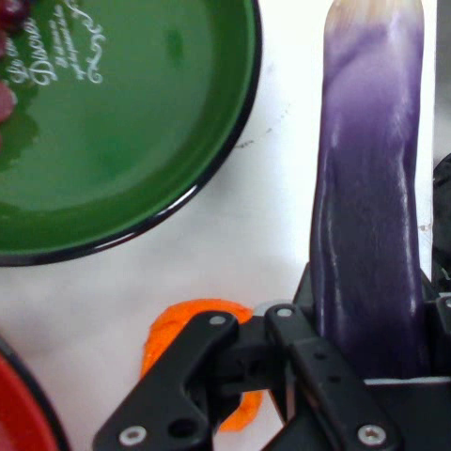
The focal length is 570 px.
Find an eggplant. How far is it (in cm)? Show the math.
Position in the image: (369, 236)
Edge pixels: (316, 190), (414, 188)
Size in pixels = √((414 - 316)² + (190 - 188)²) = 98 px
Physical size ≈ 2.8 cm
Distance from the camera = focal length × physical size / size in pixels = 570 × 2.8 / 98 = 16.3 cm
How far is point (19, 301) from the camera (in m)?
0.28
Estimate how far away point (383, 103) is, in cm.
16.5
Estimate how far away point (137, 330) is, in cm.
28.8
